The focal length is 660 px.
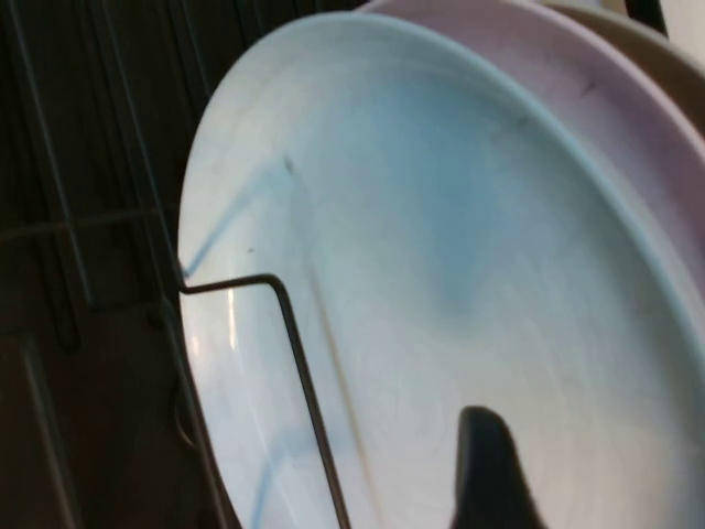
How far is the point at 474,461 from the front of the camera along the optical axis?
9.4cm

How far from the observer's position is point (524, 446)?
0.15 m

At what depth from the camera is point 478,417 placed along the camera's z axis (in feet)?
0.35

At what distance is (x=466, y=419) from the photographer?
108 millimetres

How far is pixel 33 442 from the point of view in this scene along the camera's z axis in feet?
0.73

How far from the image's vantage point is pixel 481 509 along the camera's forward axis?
82mm

